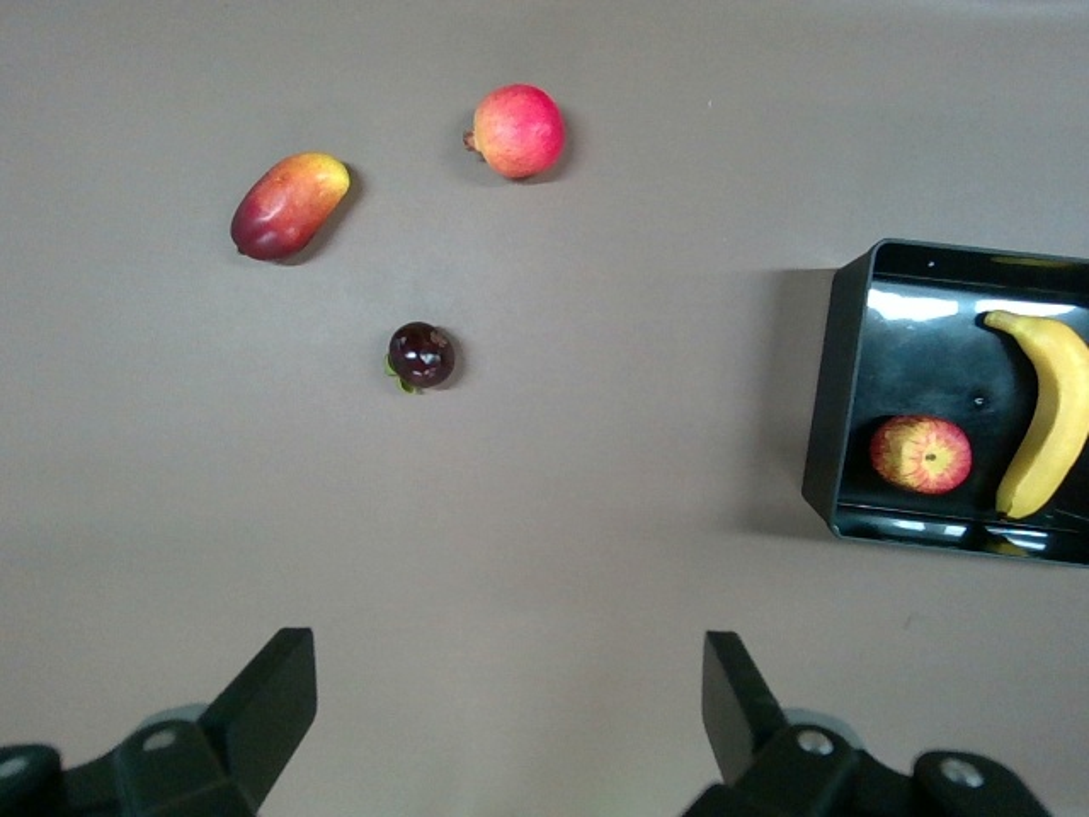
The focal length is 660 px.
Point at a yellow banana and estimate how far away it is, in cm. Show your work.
Location: (1052, 443)
Opposite edges: (1035, 318), (1047, 501)
Apparent size = √((1047 − 1035)² + (501 − 318)²) = 183 px
Real size ≈ 16.3 cm
Distance = focal length × real size ÷ apparent size = 660 × 16.3 ÷ 183 = 58.8 cm
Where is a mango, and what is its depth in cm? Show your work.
Location: (285, 208)
Opposite edges: (248, 256), (327, 154)
Apparent size = √((327 − 248)² + (256 − 154)²) = 129 px
Real size ≈ 11.7 cm
Distance = focal length × real size ÷ apparent size = 660 × 11.7 ÷ 129 = 59.9 cm
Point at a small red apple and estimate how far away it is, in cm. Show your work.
Location: (921, 451)
Opposite edges: (920, 416), (920, 492)
Apparent size = 492 − 416 = 76 px
Real size ≈ 6.6 cm
Distance = focal length × real size ÷ apparent size = 660 × 6.6 ÷ 76 = 57.3 cm
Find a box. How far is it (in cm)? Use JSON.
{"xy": [909, 348], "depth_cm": 61.3}
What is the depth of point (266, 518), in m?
0.662
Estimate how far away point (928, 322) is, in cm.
61.0
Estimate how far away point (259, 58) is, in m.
0.618
